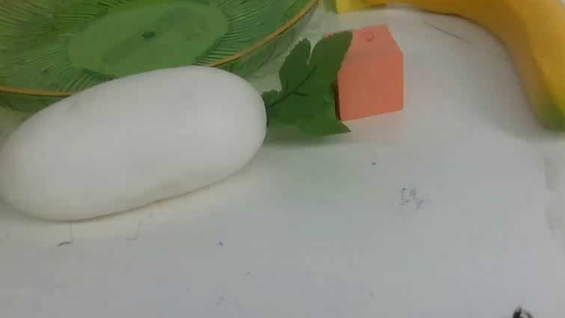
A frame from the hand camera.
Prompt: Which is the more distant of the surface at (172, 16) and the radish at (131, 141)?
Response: The surface at (172, 16)

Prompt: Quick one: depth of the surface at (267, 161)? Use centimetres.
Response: 35.1 centimetres

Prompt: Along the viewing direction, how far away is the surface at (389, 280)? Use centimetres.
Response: 27.9 centimetres

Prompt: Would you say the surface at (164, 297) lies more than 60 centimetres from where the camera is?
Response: No

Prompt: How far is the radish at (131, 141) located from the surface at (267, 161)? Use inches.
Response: 2.9 inches

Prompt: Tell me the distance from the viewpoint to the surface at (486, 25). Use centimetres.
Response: 40.9 centimetres

